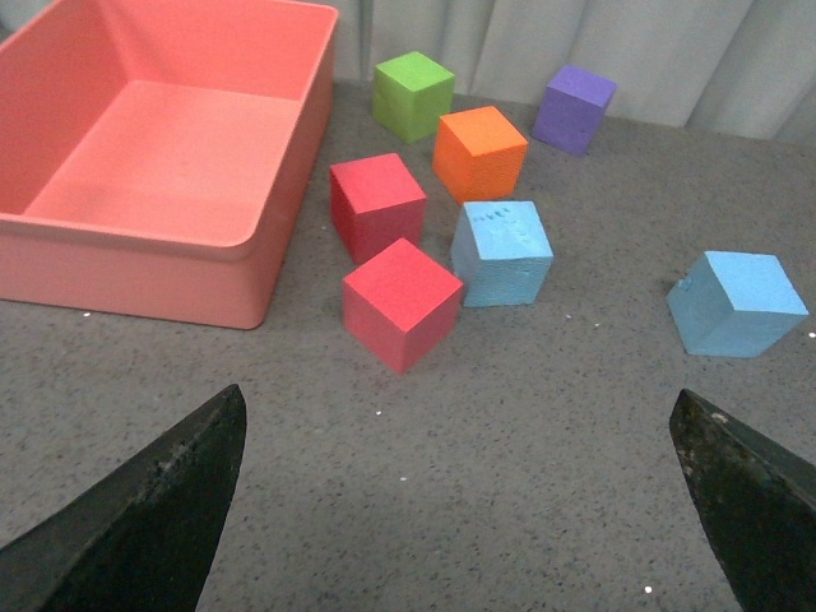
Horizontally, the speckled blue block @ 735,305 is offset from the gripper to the right.
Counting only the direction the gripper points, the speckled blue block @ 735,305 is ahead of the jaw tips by 23.3 centimetres.
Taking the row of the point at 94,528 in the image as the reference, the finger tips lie above it.
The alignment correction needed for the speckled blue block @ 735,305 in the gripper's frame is 22.2 centimetres right and 10.7 centimetres down.
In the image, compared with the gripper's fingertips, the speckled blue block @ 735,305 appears higher.
